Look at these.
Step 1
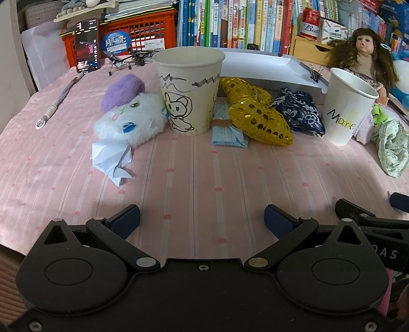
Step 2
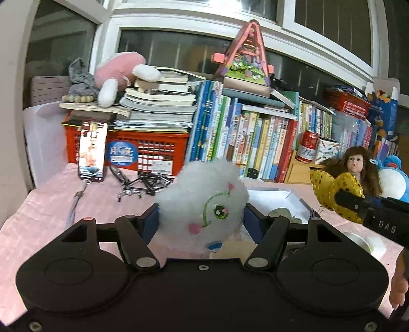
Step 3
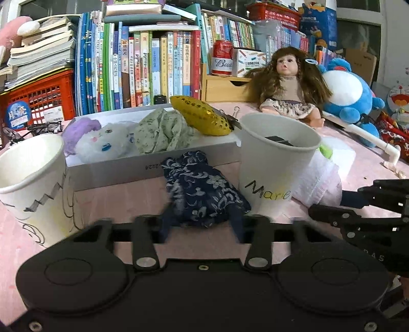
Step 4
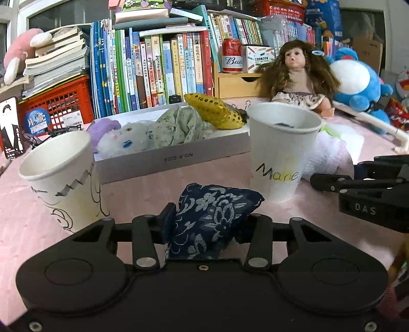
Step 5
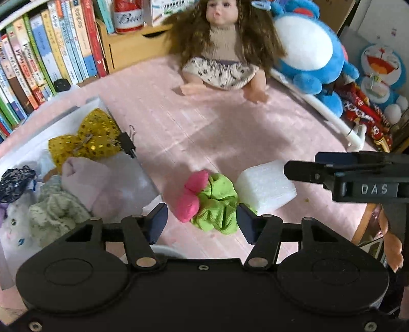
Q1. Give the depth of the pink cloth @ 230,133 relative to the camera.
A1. 12.4 inches

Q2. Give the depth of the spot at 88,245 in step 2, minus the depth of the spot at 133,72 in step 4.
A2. -16.5 inches

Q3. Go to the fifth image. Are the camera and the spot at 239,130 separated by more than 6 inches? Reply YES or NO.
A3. YES

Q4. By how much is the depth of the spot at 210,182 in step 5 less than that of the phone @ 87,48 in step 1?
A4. 6.6 inches

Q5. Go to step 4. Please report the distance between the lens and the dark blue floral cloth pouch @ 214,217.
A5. 4.5 inches

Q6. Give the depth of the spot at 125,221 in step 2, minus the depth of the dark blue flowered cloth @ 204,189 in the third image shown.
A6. -2.6 inches

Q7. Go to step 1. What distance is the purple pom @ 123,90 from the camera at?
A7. 7.7 inches

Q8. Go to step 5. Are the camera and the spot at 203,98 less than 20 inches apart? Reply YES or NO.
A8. YES

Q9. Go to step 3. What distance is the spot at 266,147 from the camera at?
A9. 5.2 inches

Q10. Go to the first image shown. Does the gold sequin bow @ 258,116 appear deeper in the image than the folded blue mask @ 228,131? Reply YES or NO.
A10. NO

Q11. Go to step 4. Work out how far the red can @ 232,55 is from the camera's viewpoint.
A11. 20.3 inches

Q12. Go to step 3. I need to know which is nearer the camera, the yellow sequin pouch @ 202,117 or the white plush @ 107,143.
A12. The white plush

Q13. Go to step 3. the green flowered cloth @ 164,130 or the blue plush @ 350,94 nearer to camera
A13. The green flowered cloth

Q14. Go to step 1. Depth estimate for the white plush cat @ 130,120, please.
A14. 7.0 inches

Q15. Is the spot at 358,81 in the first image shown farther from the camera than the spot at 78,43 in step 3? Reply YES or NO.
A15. NO

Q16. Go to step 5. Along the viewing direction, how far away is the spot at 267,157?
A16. 11.7 inches

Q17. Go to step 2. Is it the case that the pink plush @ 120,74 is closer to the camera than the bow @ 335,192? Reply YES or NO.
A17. NO

